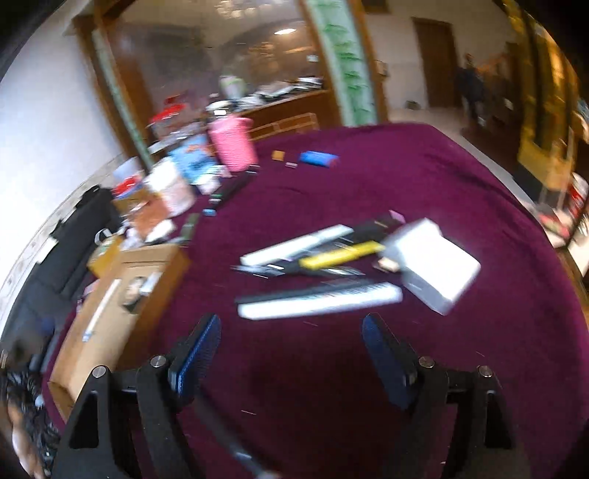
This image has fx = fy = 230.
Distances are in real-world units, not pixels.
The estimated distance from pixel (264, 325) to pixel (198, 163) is 44.1 cm.
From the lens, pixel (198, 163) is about 48.0 cm away.
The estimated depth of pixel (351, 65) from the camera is 89.2 cm.
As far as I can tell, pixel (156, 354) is 20.8 cm from the camera.
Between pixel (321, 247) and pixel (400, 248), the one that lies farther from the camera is pixel (321, 247).
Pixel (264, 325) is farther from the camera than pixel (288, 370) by 3.8 cm.
